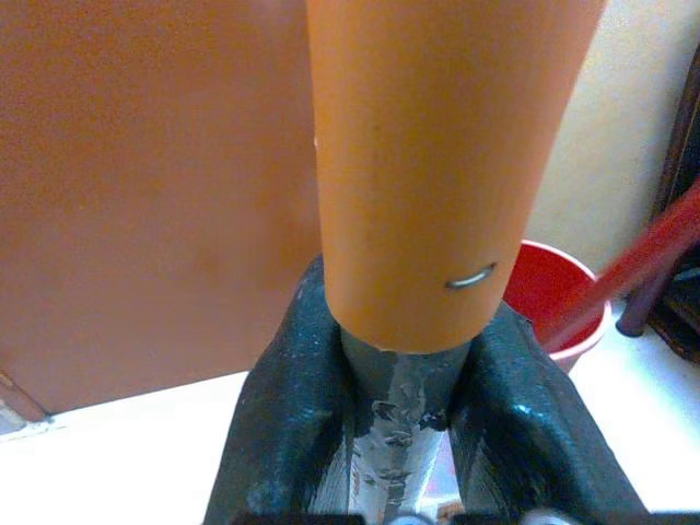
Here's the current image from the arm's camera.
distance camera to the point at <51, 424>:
87.6 cm
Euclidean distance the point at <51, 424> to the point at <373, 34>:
107.5 cm
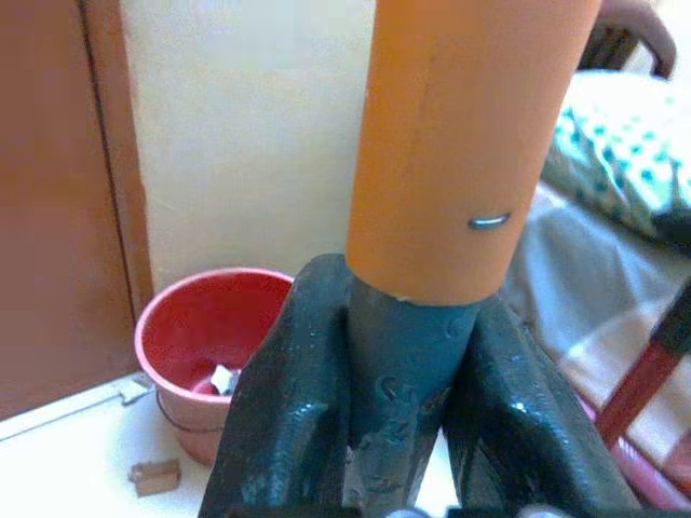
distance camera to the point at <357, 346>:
6.7 cm
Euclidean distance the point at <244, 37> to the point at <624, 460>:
78.1 cm
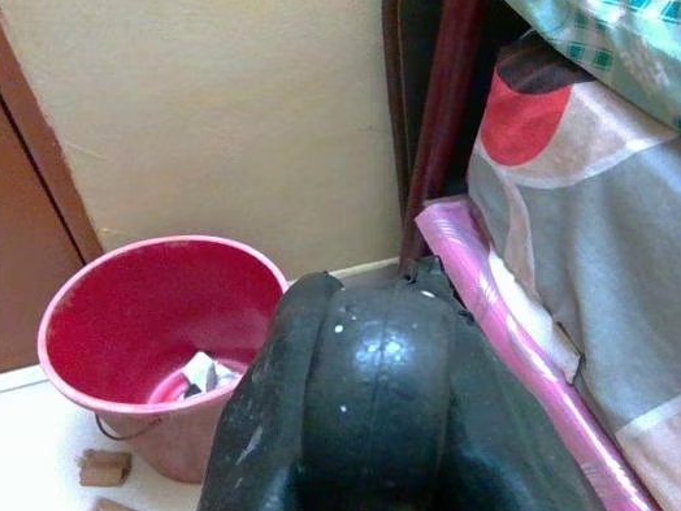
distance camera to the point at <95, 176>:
67.7 cm
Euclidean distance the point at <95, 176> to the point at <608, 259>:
59.9 cm
